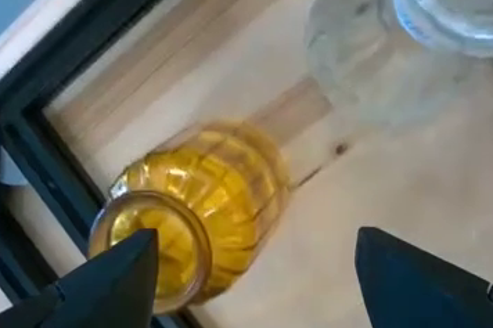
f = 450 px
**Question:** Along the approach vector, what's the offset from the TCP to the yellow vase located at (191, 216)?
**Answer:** 2.1 cm

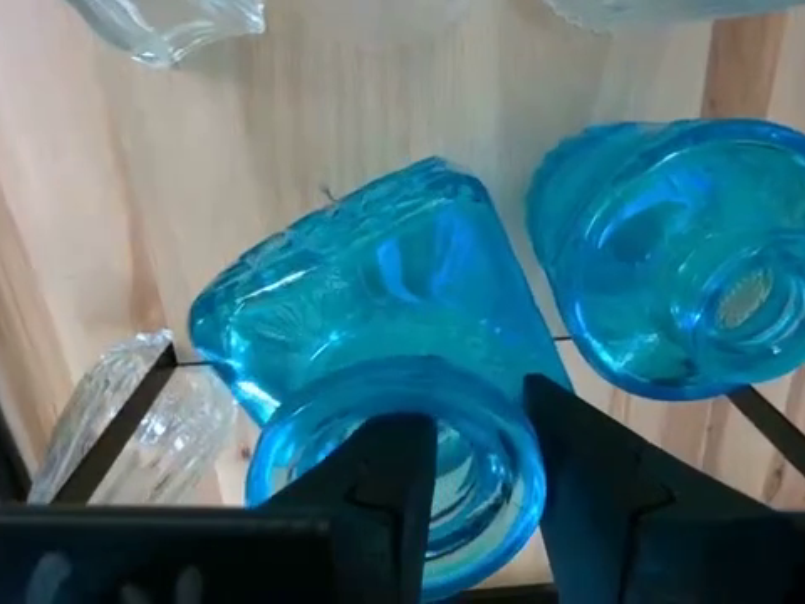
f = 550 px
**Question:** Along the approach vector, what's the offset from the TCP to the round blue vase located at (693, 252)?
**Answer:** 1.2 cm

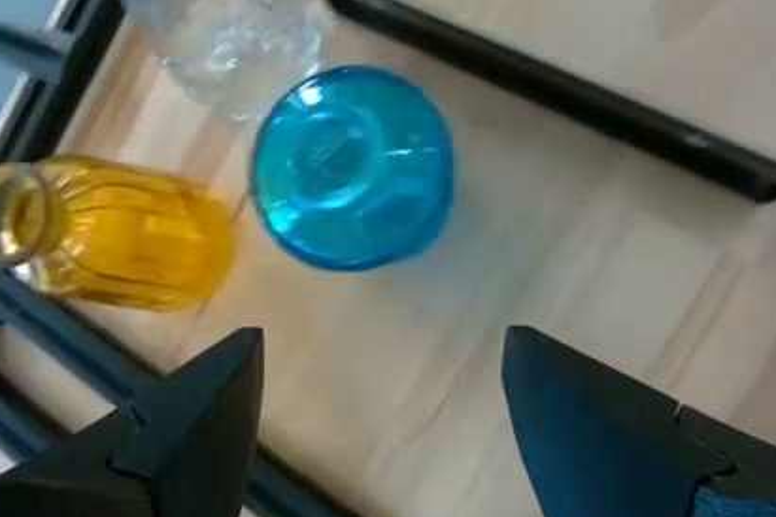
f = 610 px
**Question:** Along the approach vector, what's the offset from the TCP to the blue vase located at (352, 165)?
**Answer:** 8.8 cm

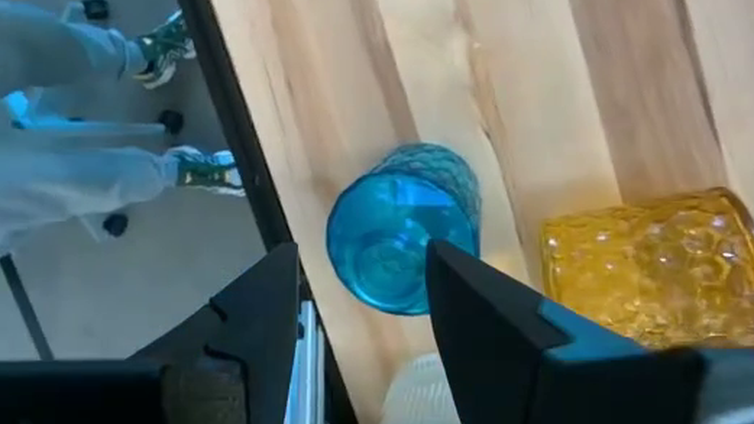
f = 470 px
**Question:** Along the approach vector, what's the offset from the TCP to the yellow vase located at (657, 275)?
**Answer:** 6.3 cm

